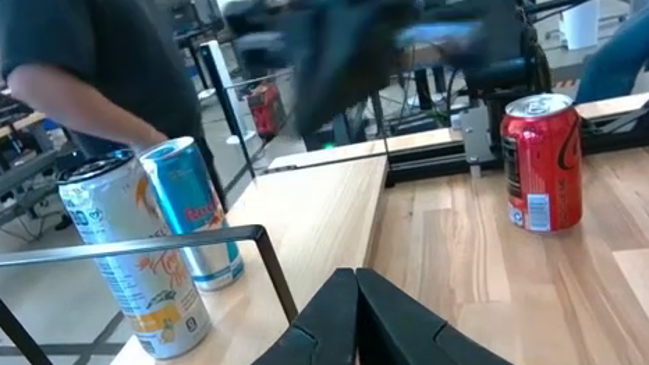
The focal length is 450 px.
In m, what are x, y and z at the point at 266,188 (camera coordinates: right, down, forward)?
(-0.079, 0.009, 0.614)

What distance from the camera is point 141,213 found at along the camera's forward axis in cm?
30.2

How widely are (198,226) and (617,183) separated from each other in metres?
0.433

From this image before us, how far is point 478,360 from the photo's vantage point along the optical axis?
0.062 metres

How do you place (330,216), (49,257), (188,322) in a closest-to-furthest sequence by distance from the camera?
(49,257), (188,322), (330,216)

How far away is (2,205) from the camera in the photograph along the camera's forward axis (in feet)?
11.577

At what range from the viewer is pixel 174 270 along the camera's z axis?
324mm

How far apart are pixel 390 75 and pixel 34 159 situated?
3740 mm

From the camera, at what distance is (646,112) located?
532 mm

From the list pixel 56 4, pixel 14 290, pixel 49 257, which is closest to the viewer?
pixel 49 257

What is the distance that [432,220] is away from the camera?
51.3 centimetres

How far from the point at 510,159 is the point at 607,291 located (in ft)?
0.449

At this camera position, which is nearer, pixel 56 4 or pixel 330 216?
pixel 330 216

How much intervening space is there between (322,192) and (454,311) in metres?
0.232

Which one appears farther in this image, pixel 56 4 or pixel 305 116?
pixel 56 4

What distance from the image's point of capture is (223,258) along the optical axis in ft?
1.332

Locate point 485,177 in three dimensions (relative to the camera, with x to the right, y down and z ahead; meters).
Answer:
(0.203, -0.005, 0.575)

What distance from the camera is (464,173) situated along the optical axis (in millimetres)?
598

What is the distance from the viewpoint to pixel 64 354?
1.909 m

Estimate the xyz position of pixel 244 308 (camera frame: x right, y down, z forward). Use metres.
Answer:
(-0.068, 0.108, 0.377)

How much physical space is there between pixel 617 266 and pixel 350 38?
292mm

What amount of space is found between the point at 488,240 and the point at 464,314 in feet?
0.364

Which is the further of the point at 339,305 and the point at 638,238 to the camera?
the point at 638,238
